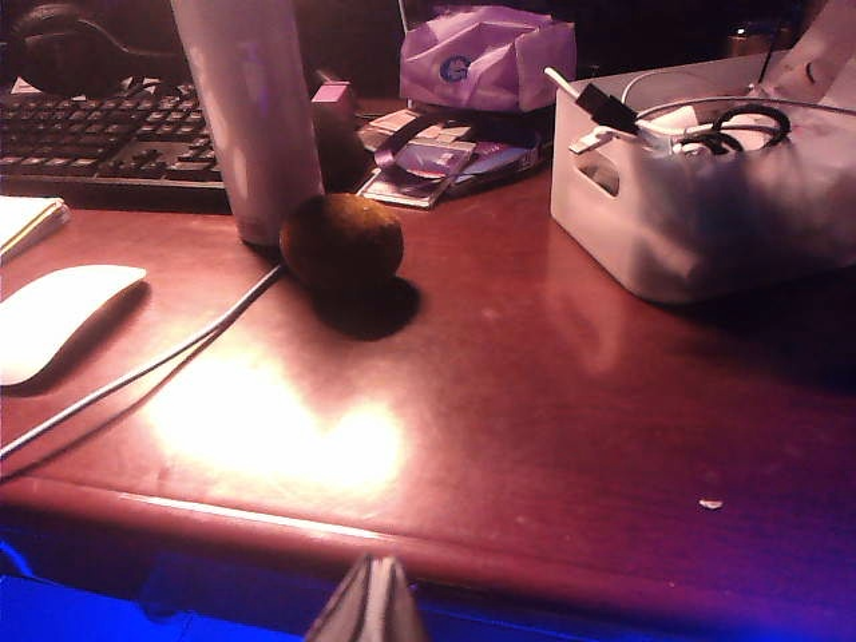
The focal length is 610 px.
**If this photo were rotated a quarter turn counterclockwise, would the kiwi at x=343, y=242 end up above or below the white mouse at x=54, y=314?**
above

**If you push the white mouse at x=54, y=314 sideways from its right side, as seen from the camera, does it move toward the gripper or away from the gripper?**
away from the gripper

**Of the left or right border of the picture, which does the box at x=696, y=228 sit away from?**
left

